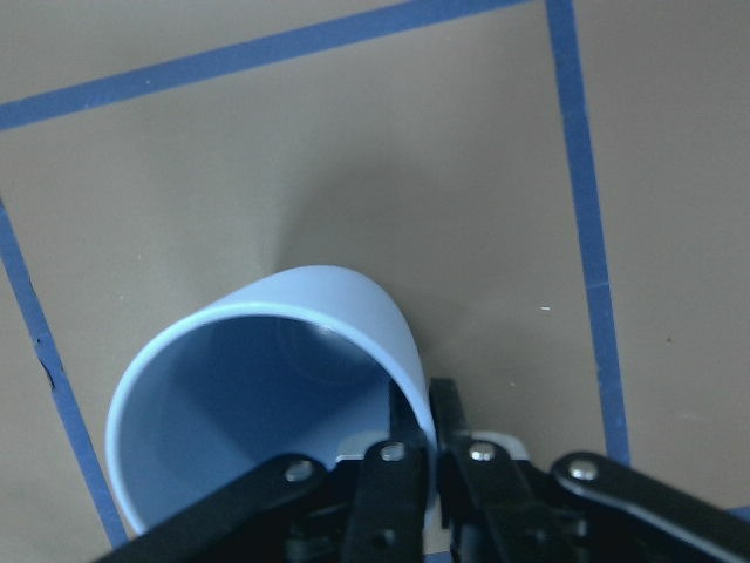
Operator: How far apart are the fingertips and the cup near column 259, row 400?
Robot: Distance is 2.9 inches.
